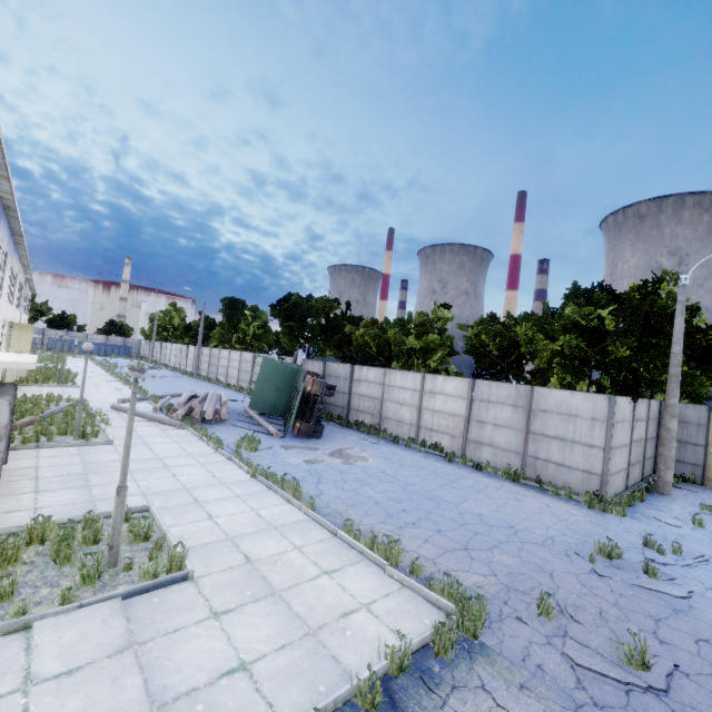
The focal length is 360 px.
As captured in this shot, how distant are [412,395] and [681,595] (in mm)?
13027

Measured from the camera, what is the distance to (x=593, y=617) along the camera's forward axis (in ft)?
19.7

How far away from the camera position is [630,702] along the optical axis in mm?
4469

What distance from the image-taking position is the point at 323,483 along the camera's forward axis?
11.1 m

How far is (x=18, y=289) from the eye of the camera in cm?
2552

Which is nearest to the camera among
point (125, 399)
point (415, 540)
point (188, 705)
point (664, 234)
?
point (188, 705)

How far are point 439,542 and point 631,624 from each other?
3.46 m

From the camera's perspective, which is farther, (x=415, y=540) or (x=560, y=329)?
(x=560, y=329)

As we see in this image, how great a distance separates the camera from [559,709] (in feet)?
14.0

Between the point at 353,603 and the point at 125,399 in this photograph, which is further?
the point at 125,399

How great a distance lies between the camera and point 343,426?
2084cm

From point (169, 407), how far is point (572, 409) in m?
18.6

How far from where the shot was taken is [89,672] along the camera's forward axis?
4043 millimetres

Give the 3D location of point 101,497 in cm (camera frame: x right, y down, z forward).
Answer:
(-600, 335, 841)

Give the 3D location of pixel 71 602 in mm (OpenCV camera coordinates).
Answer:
(-4011, 3477, 5023)

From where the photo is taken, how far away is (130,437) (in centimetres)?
598

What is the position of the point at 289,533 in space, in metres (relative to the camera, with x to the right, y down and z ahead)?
(-1.44, 3.86, 7.75)

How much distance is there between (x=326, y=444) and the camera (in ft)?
53.6

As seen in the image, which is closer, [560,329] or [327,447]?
[327,447]

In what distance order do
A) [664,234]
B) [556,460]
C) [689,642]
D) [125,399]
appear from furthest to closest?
[664,234], [125,399], [556,460], [689,642]

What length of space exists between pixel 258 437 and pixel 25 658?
10882 mm

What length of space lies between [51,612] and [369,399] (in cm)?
1756

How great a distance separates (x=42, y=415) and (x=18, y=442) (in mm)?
3336
